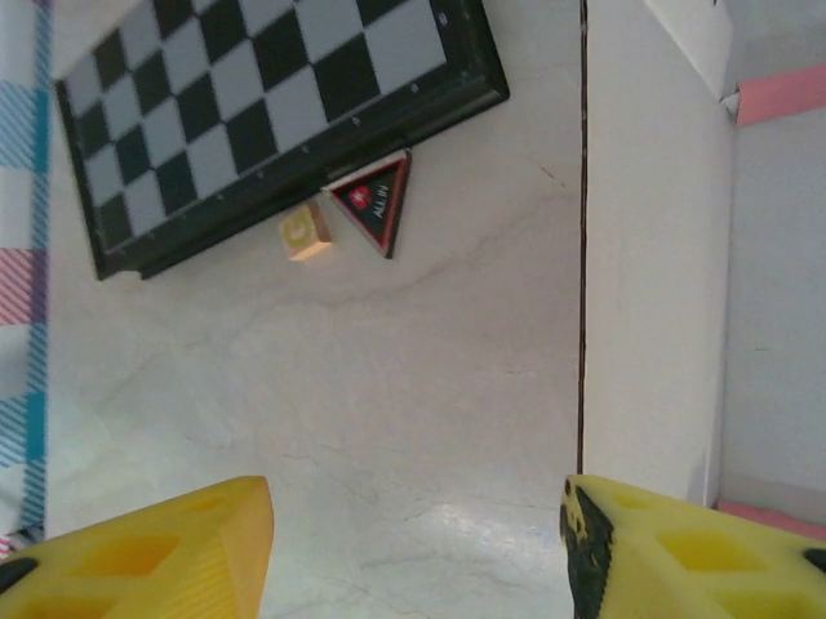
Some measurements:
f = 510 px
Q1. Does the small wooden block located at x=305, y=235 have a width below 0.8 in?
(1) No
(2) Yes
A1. 1

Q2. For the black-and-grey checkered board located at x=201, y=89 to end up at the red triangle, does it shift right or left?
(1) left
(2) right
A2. 2

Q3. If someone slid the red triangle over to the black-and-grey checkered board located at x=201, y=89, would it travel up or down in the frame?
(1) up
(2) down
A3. 1

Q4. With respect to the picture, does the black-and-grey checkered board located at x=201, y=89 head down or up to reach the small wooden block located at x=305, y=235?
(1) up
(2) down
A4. 2

